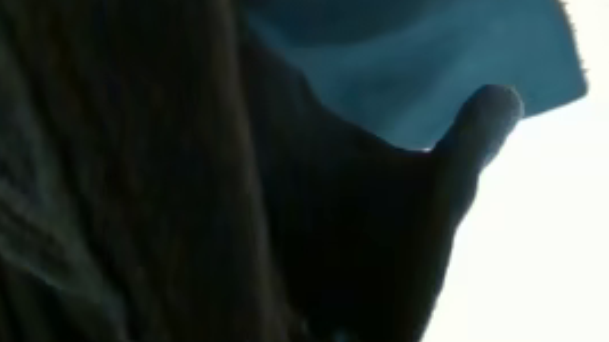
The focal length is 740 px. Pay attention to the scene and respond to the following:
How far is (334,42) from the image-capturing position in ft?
0.722

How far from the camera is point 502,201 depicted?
271mm

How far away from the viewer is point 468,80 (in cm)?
23.8

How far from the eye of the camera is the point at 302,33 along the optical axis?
218 millimetres

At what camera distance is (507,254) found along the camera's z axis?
0.284m

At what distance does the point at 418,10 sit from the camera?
8.60 inches

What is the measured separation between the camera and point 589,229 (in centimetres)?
27.8

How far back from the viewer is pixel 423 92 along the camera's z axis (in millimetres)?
237

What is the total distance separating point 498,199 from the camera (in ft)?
0.886
